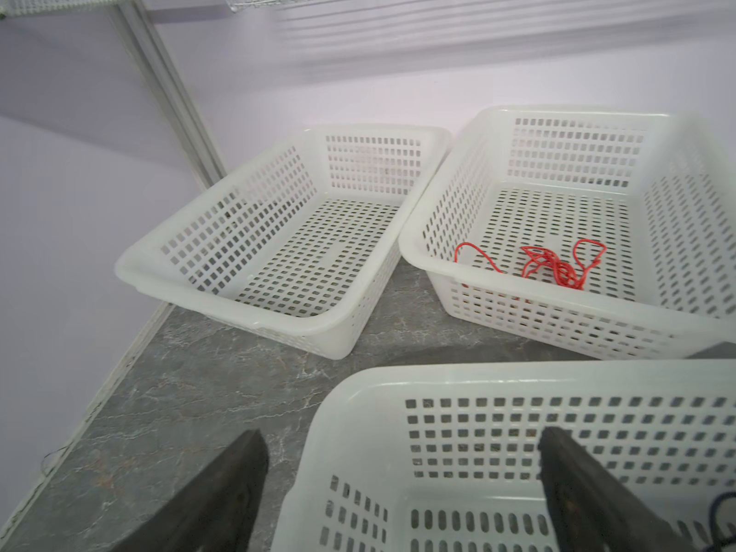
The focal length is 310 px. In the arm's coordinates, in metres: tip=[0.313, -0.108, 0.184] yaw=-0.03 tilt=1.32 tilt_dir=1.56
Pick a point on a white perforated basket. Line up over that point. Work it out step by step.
White perforated basket: pixel (419, 470)
Spot straight below the gripper: below the image
Offset right in the image ≈ 0.006 m
Offset up in the image ≈ 0.040 m
Image right, in the arm's axes = (cos(yaw), sin(yaw)) = (cos(-0.03), sin(-0.03)) = (1.000, -0.030)
Image up, in the arm's axes = (-sin(yaw), cos(yaw)) = (0.030, 1.000)
Move = offset right · image right + offset up · image up = 0.006 · (1.000, -0.030) + 0.040 · (0.030, 1.000) = (0.007, 0.040) m
New position = tip + move = (0.313, -0.108) + (0.007, 0.040) = (0.320, -0.068) m
Length of the move = √(0.007² + 0.040²) = 0.041 m
Lined up before the move (within 0.02 m)? 0.041 ≥ 0.02, so no
